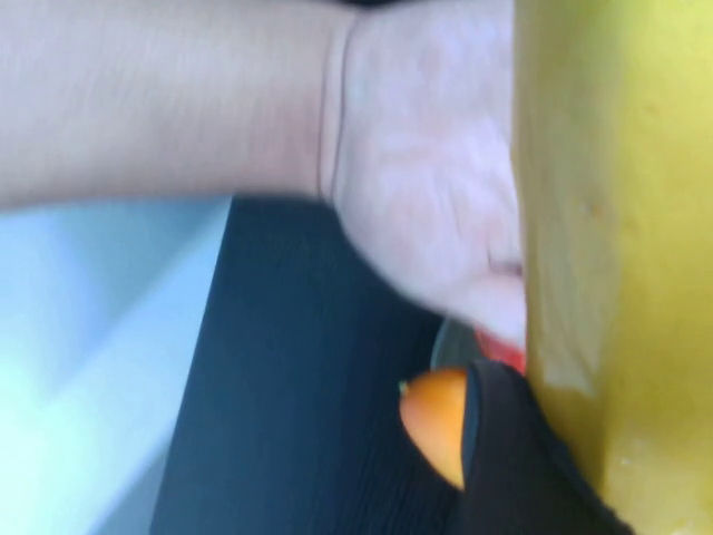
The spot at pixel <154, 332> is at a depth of 51.9 cm.
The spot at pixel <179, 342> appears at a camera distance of 51.1 cm.
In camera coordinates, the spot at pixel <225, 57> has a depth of 19.0 cm.
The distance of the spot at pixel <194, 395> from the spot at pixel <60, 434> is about 15.9 cm.
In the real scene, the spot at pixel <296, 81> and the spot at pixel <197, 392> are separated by 35.4 cm, point to point.
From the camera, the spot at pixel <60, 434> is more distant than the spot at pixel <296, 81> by 39.0 cm.
